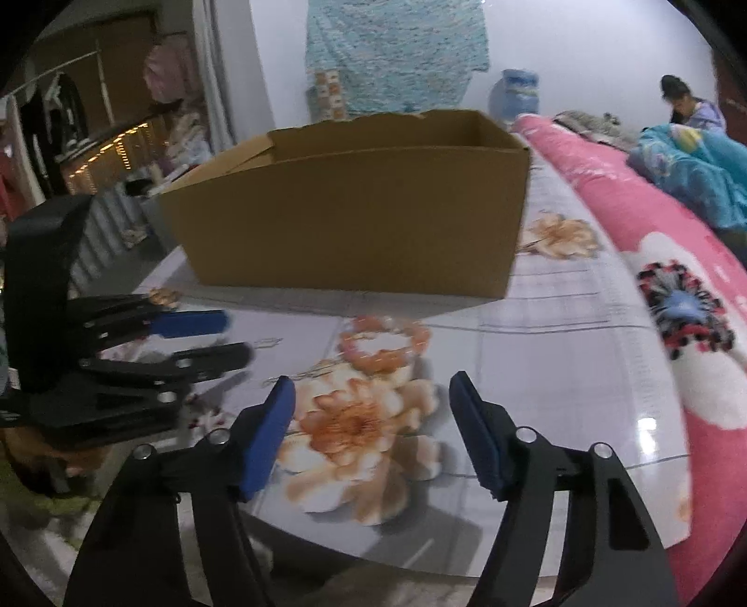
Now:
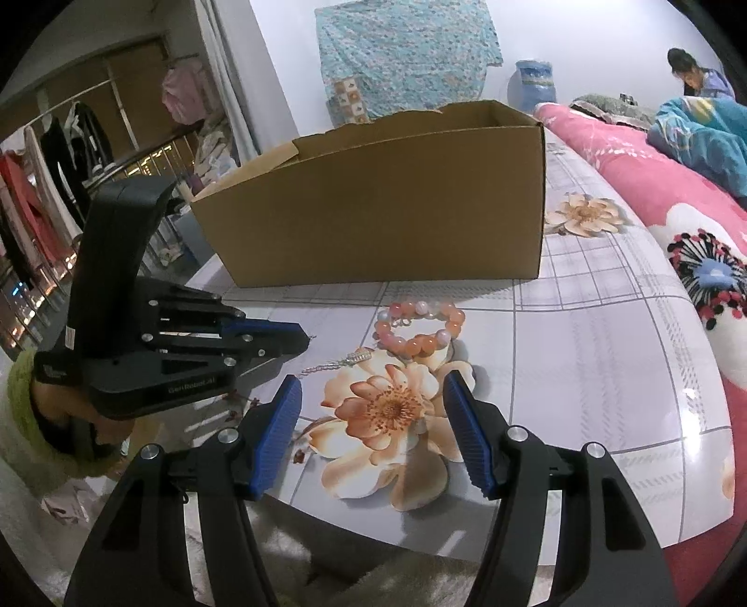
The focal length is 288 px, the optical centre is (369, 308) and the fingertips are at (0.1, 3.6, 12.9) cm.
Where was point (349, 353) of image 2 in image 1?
[312, 365]
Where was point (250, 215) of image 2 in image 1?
[217, 215]
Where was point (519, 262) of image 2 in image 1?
[489, 281]
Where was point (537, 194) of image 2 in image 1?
[516, 222]
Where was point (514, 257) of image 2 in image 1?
[485, 276]
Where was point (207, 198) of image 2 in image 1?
[173, 191]
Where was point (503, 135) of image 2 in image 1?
[490, 157]
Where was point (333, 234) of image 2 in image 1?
[301, 241]
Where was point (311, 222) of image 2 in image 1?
[280, 227]
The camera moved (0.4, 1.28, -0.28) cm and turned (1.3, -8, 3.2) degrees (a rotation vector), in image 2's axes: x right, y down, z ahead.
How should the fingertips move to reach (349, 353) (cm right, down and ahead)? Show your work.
Match in image 1: (312, 365)
Lens distortion: small
Corrected for the turn = (312, 365) rotated by (-1.3, 8, -3.2) degrees = (356, 373)
Parallax in y = 373 - 353 = 20 px
Pixels from centre = 373 - 308 = 65 px
Depth = (focal length * move down - pixels from centre * move ahead) / parallax = (288 * 1.28 - 65 * (-0.28)) / 20 = (368.64 - (-18.2)) / 20 = 386.84 / 20 = 19.3 cm
Right of the camera = (x - centre x) * depth / focal length = (349 - 369) * 19.3 / 288 = -1.3 cm
Down from the camera = (y - centre y) * depth / focal length = (353 - 308) * 19.3 / 288 = 3.0 cm
Offset = (right, down, depth) - fingertips = (-1.3, 3.0, 19.3) - (0.1, 3.6, 12.9) = (-1.4, -0.6, 6.4) cm
Between the fingers? no
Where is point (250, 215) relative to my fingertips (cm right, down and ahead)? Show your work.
Match in image 1: (217, 215)
Lens distortion: too large to triangulate
Depth ≈ 21.6 cm
Right of the camera ≈ -10.0 cm
Down from the camera ≈ -7.8 cm
Offset = (right, down, depth) - fingertips = (-10.0, -7.8, 21.6) - (0.1, 3.6, 12.9) = (-10.1, -11.4, 8.7) cm
Between the fingers? no
